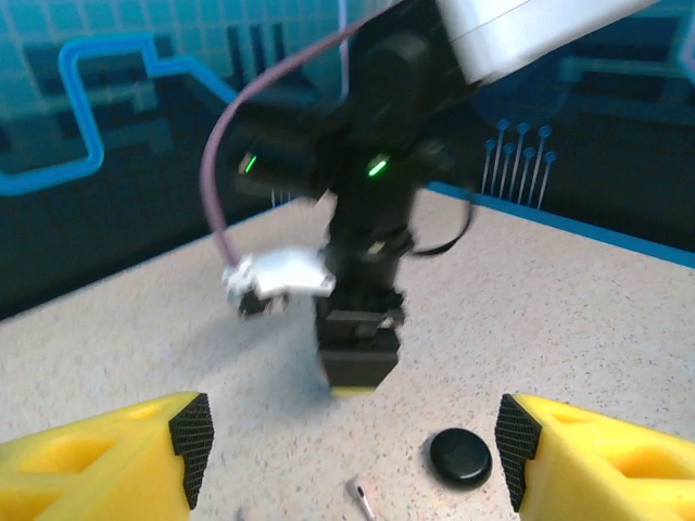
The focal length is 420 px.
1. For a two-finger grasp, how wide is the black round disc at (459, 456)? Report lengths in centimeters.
around 4.7 centimeters
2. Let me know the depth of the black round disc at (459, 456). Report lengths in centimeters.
around 32.7 centimeters
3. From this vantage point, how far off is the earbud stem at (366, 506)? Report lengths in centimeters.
around 30.8 centimeters
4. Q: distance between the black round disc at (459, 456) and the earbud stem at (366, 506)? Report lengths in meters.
around 0.081 meters
